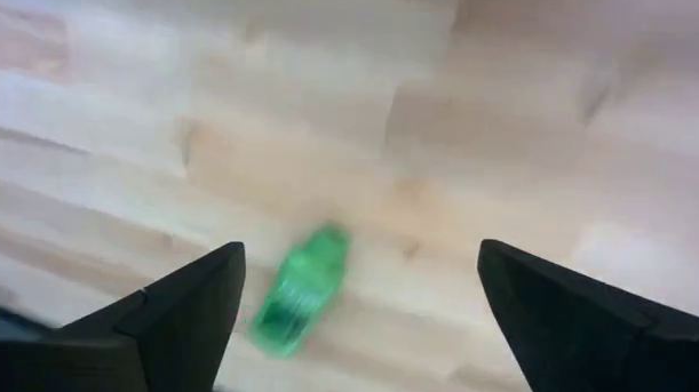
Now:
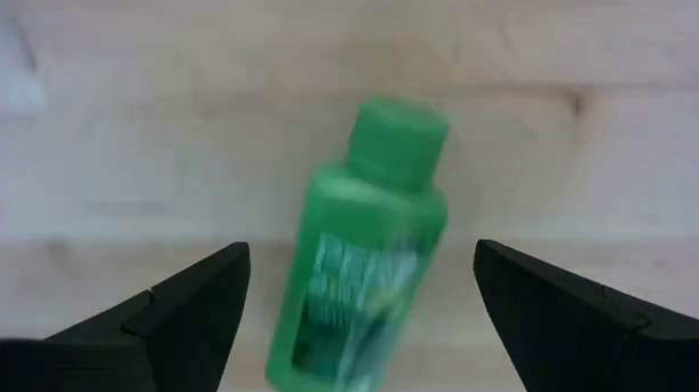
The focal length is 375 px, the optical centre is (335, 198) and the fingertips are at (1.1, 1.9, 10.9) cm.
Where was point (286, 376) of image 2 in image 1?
[259, 335]
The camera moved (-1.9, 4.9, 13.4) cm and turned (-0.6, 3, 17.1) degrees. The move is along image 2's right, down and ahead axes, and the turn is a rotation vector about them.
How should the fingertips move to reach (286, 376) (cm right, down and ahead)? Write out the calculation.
Match in image 1: (259, 335)
Lens distortion: small, but there's too little parallax to triangulate reliably
Depth by eye ≈ 11.6 cm
Right of the camera = (x − centre x) × depth ÷ focal length = (286 − 335) × 11.6 ÷ 375 = -1.5 cm
Down from the camera = (y − centre y) × depth ÷ focal length = (376 − 198) × 11.6 ÷ 375 = 5.5 cm
From the fingertips = (right, down, depth) − fingertips = (-1.5, 5.5, 11.6) − (1.1, 1.9, 10.9) = (-2.6, 3.6, 0.7) cm
Would closing now pinch that exact spot? no
